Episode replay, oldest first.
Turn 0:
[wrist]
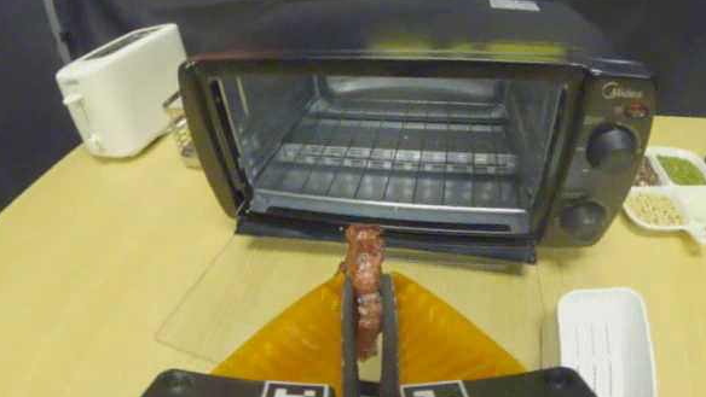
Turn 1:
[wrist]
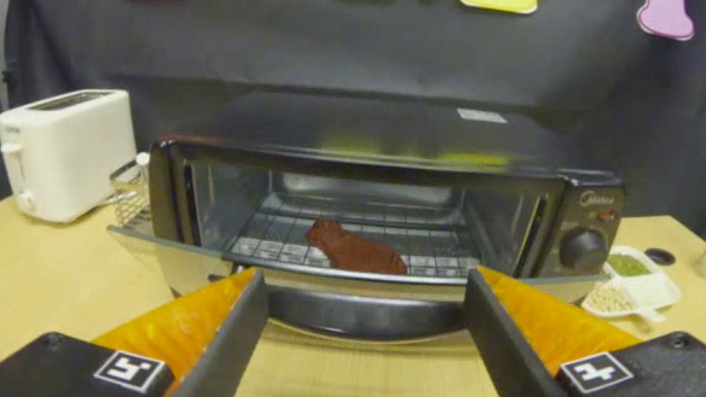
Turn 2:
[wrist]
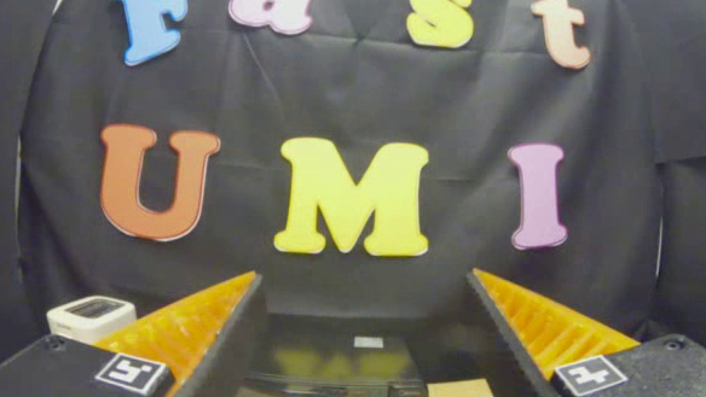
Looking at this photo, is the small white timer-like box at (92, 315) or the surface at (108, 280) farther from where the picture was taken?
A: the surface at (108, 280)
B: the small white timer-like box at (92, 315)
A

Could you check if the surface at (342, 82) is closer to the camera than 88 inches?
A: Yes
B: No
A

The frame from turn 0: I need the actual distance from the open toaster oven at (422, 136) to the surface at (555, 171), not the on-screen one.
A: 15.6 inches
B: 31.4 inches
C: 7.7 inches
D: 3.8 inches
C

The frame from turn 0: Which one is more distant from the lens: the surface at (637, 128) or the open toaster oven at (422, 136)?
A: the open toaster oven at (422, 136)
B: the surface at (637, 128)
A

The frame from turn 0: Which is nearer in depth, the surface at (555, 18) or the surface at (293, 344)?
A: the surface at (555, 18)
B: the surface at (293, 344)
B

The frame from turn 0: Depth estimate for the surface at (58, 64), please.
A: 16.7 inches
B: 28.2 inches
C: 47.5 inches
B

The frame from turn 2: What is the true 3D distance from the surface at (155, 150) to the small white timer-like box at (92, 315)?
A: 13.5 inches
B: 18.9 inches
B

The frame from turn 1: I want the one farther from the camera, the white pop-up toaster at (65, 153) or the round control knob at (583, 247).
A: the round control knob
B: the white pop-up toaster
B

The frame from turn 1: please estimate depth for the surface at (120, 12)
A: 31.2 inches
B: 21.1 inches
B

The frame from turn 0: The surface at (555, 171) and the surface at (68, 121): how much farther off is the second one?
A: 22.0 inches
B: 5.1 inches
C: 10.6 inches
A

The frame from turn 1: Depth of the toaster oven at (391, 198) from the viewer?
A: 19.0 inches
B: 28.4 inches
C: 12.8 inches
A

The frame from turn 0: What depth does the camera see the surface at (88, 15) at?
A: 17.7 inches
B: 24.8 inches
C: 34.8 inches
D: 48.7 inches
B

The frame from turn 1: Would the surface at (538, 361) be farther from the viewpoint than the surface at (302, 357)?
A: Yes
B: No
B

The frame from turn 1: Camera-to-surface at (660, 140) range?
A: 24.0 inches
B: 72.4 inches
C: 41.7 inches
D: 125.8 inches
A

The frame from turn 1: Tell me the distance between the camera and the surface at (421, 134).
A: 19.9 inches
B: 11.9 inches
B

